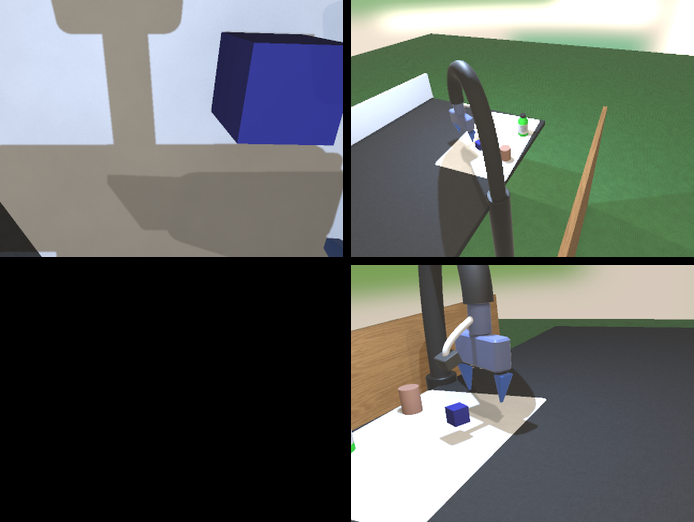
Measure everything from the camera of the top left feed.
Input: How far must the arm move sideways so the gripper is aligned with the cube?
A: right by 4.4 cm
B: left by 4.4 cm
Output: A
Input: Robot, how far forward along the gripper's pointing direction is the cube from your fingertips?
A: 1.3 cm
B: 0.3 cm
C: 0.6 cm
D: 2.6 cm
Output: D
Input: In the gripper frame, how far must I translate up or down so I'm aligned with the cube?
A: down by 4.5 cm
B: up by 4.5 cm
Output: B
